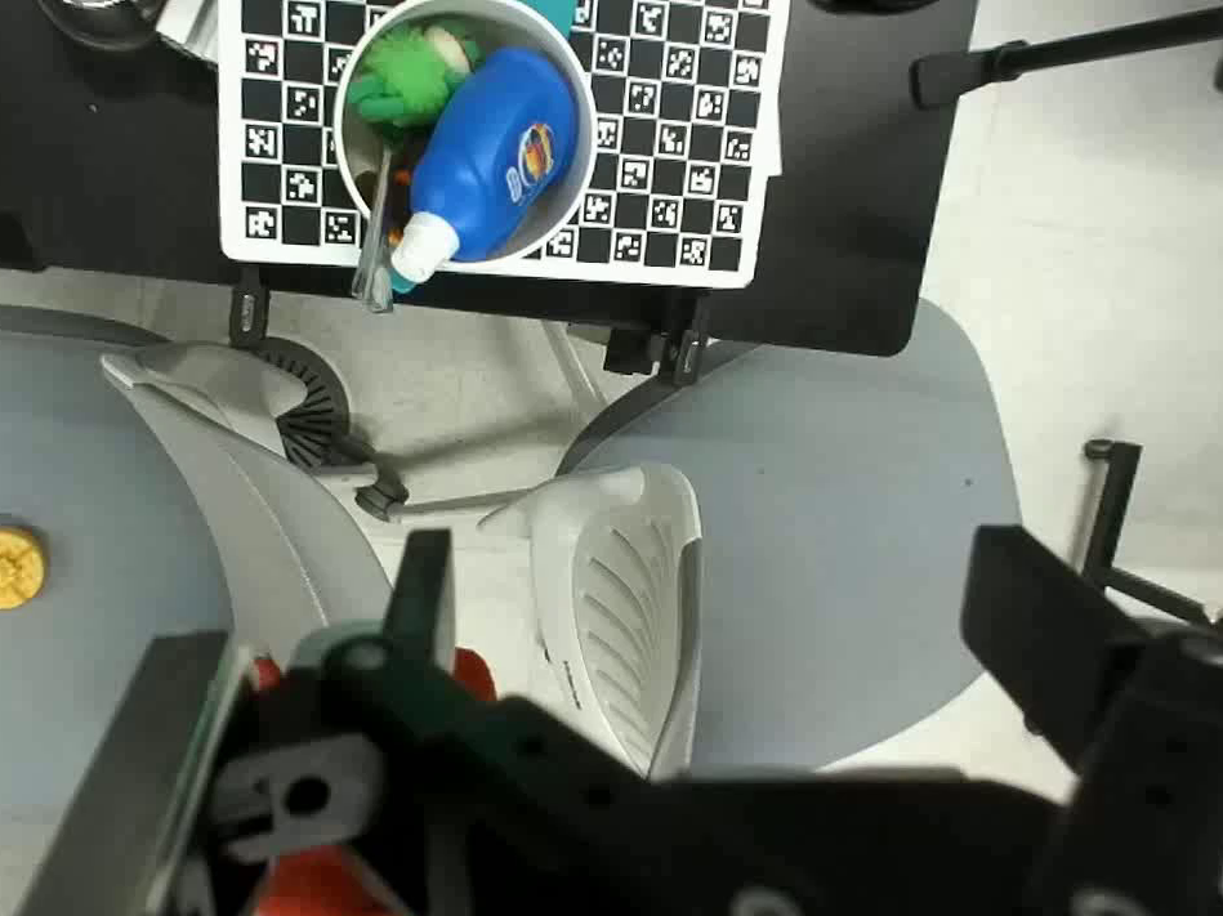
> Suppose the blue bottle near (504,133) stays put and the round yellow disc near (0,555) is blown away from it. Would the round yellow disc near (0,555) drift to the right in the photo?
no
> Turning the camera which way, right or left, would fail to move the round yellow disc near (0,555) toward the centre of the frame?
right
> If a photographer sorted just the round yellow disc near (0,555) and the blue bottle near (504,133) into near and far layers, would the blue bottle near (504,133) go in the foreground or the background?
the foreground
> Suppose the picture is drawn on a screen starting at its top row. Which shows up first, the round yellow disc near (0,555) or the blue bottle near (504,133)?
the blue bottle
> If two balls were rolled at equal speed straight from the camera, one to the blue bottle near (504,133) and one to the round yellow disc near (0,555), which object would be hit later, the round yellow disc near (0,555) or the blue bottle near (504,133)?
the round yellow disc
